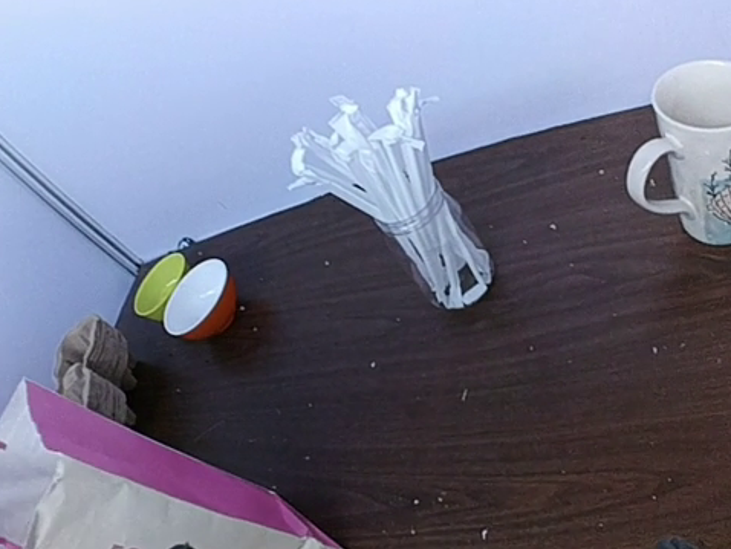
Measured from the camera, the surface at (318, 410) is 50.9 centimeters away.
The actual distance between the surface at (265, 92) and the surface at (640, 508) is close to 61.6 centimeters.
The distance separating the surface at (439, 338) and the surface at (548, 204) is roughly 18.1 centimeters.
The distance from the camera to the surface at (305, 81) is 61.8 centimeters.
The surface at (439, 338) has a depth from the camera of 48.5 centimeters.
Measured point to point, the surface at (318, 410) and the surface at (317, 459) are 5.3 centimeters apart.
